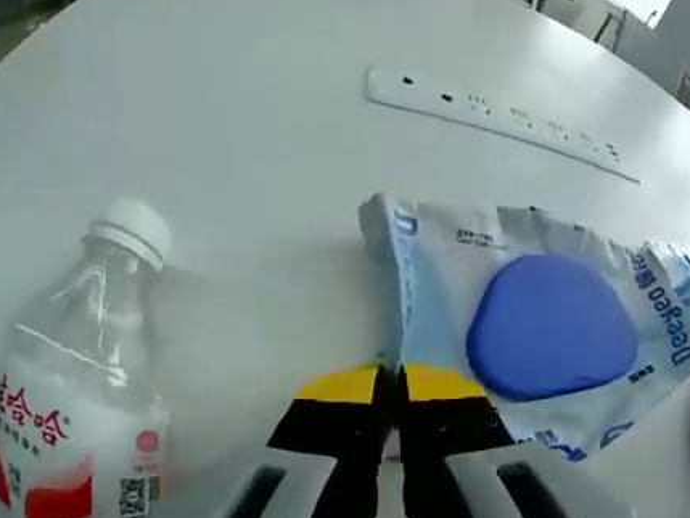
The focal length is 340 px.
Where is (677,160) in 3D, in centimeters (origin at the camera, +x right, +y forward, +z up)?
(51.6, 32.0, 13.6)

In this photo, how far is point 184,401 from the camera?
0.11m

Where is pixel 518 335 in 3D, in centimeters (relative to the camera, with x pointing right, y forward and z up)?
(7.3, 13.0, -3.5)

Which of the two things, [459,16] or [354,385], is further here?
[459,16]

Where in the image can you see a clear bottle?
(74, 412)

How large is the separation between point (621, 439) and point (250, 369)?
7.47 inches

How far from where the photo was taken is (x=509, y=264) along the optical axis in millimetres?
149

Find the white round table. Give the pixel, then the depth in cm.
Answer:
[188,106], 18.5 cm

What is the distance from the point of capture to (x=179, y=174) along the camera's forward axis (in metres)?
0.16

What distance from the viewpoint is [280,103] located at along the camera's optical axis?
198mm

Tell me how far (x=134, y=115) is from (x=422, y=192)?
0.19 meters

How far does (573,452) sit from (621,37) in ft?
4.33

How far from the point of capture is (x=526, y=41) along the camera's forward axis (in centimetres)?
37.7

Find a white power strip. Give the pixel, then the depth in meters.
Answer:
(501, 119), 0.235 meters

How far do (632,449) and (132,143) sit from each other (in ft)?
1.10

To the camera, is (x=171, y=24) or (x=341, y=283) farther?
(x=171, y=24)

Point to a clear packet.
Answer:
(542, 316)

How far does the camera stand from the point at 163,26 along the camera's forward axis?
0.23 metres

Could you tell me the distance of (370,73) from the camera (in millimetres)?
233

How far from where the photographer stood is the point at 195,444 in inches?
4.08

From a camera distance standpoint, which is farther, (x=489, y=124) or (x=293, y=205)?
(x=489, y=124)
